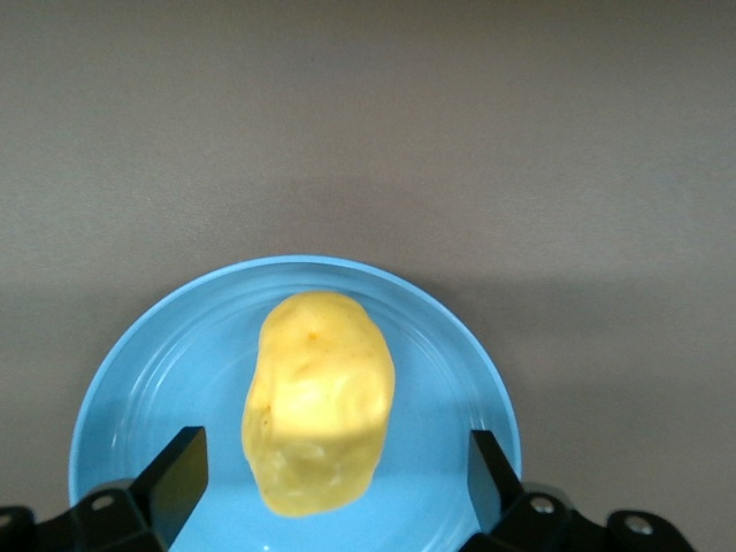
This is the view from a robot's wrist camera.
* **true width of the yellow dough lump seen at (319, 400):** 5.7 centimeters
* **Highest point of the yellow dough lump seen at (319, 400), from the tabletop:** 5.4 centimeters
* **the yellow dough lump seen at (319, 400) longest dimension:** 9.0 centimeters
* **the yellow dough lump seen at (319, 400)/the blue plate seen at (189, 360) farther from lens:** the blue plate
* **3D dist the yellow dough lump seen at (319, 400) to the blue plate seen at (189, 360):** 7.7 centimeters
